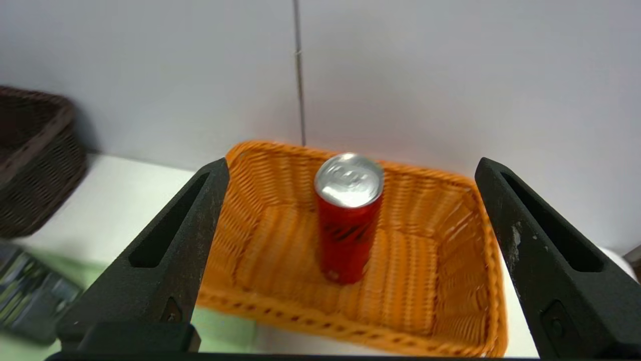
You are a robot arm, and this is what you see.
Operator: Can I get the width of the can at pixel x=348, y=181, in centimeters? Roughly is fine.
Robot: approx. 5 cm
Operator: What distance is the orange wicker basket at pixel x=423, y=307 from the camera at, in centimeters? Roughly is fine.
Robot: approx. 34 cm
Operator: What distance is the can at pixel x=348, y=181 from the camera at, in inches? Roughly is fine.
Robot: approx. 10 in
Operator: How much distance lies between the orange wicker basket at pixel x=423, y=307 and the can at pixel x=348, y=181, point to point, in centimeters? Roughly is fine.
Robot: approx. 18 cm
